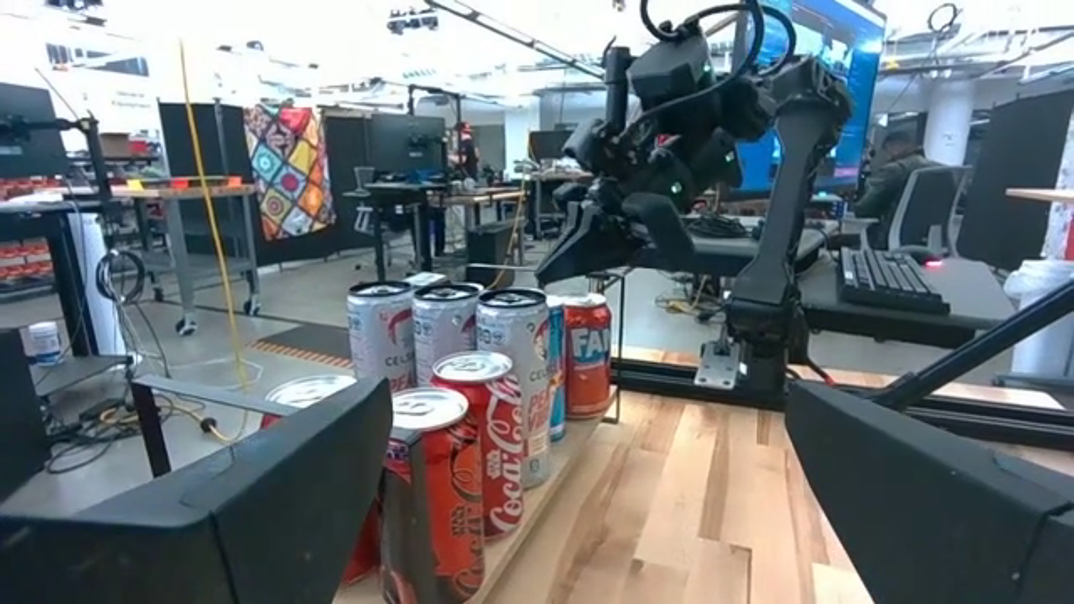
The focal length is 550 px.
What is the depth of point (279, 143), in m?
5.238
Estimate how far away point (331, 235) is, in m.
5.750
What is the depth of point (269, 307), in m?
4.175
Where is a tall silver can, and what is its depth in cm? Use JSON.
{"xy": [512, 309], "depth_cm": 40.5}
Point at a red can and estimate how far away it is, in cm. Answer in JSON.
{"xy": [475, 374], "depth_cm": 35.9}
